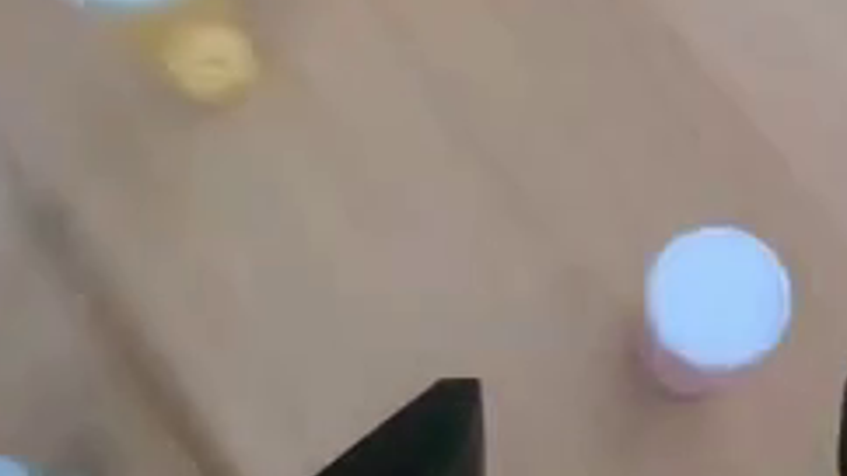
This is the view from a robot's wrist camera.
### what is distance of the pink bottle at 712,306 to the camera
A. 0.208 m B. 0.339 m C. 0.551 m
A

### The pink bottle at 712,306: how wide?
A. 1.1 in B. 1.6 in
A

